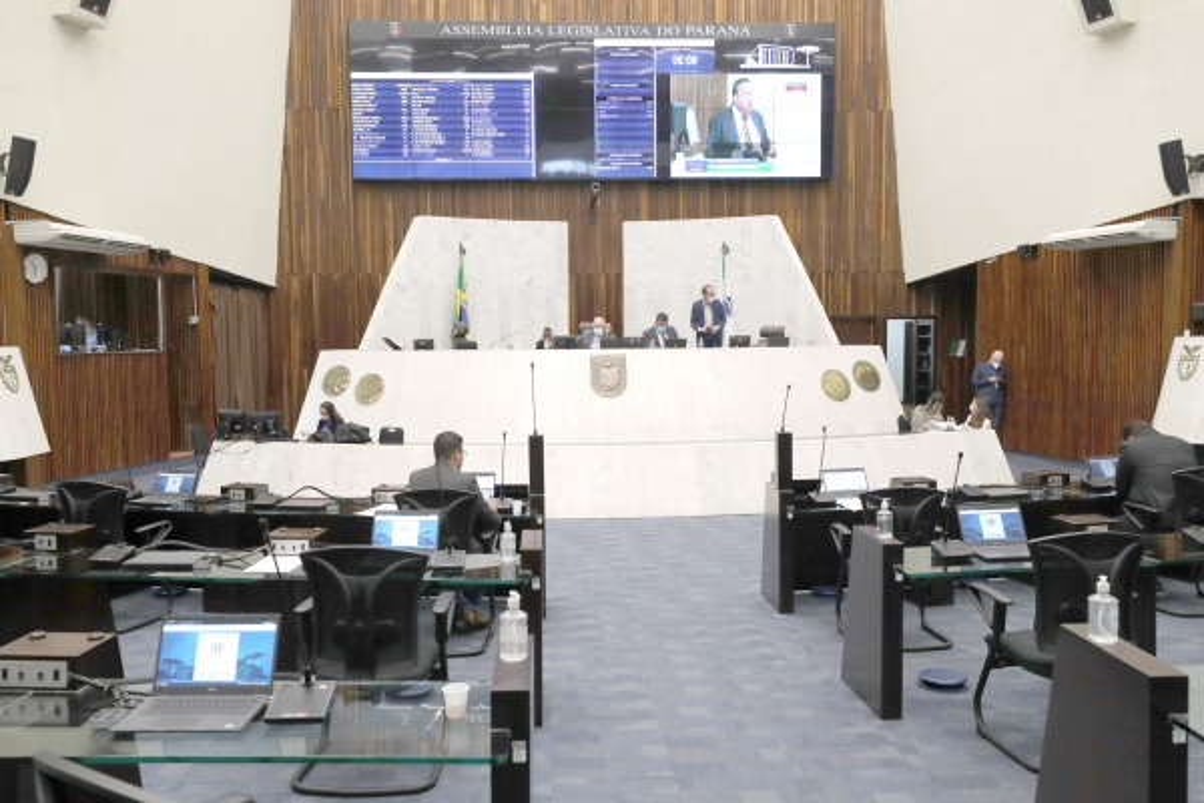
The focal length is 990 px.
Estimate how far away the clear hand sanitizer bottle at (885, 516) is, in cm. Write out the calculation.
Opposite edges: (885, 498), (885, 539)
Real size ≈ 21.0 cm
Size in the image = 539 - 498 = 41 px
Distance = focal length × real size / size in the image = 990 × 21.0 / 41 = 507.1 cm
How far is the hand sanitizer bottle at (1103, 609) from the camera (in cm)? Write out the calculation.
Opposite edges: (1103, 574), (1103, 644)
Real size ≈ 21.3 cm
Size in the image = 644 - 574 = 70 px
Distance = focal length × real size / size in the image = 990 × 21.3 / 70 = 301.2 cm
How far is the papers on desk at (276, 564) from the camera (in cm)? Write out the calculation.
Opposite edges: (245, 569), (302, 569)
Real size ≈ 27.1 cm
Size in the image = 302 - 245 = 57 px
Distance = focal length × real size / size in the image = 990 × 27.1 / 57 = 470.7 cm
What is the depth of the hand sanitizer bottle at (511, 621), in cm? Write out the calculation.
Opposite edges: (513, 590), (513, 662)
Real size ≈ 21.5 cm
Size in the image = 662 - 590 = 72 px
Distance = focal length × real size / size in the image = 990 × 21.5 / 72 = 295.6 cm
